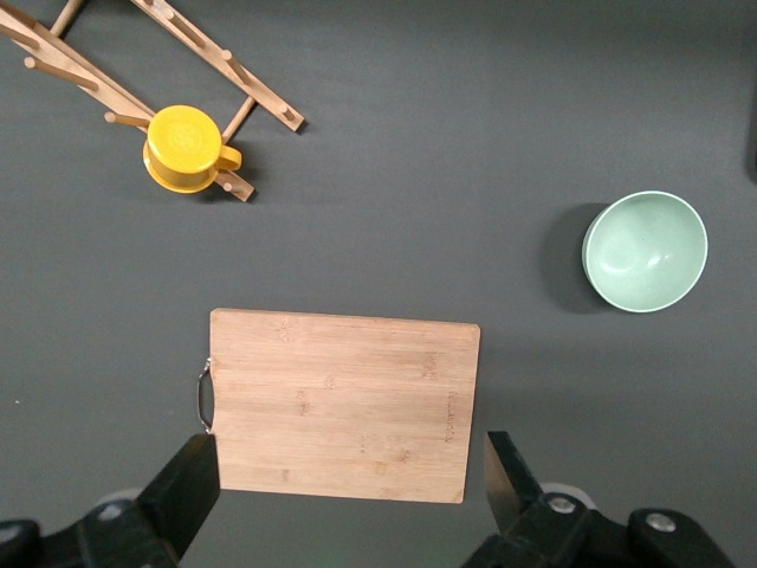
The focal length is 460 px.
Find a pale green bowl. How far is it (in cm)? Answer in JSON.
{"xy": [645, 245], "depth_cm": 54.7}
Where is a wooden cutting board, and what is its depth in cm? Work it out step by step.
Position in the image: (337, 405)
Endpoints: (214, 398), (471, 413)
Size in pixels = sqrt((471 - 214)^2 + (413 - 398)^2) = 257 px
Actual size ≈ 32.5 cm
Distance from the camera = focal length * actual size / size in pixels = 460 * 32.5 / 257 = 58.2 cm
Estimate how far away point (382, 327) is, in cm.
56.0
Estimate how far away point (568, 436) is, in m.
0.59
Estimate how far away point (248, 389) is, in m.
0.57
